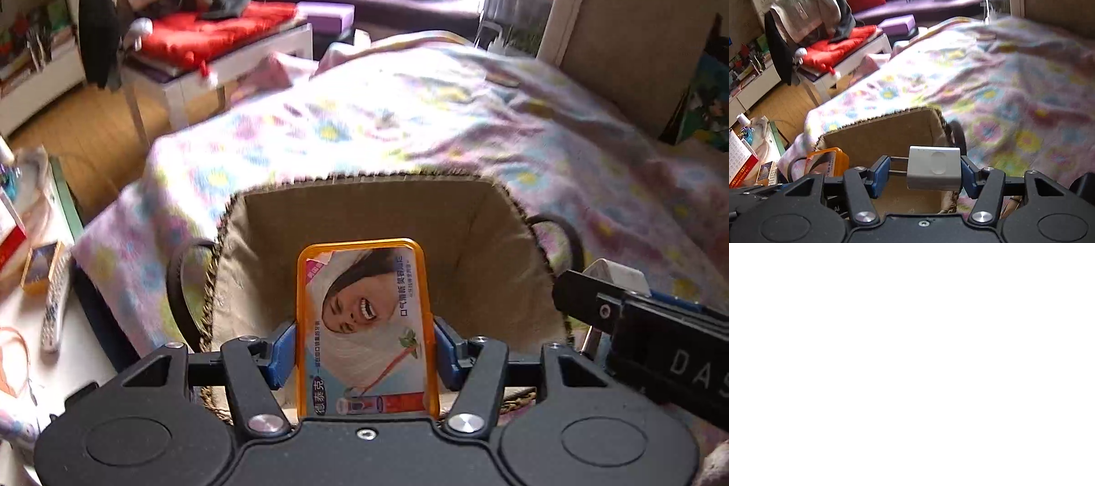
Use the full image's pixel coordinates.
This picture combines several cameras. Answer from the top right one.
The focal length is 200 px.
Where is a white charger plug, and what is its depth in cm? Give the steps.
Position in the image: (933, 168)
Edge pixels: (933, 190), (934, 146)
Span in the image = √((934 - 933)² + (190 - 146)²) = 44 px
True span ≈ 2.8 cm
Depth = focal length × true span / span in the image = 200 × 2.8 / 44 = 12.7 cm
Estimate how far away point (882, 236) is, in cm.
4.8
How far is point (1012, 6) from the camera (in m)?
0.721
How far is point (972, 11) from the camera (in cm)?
116.7
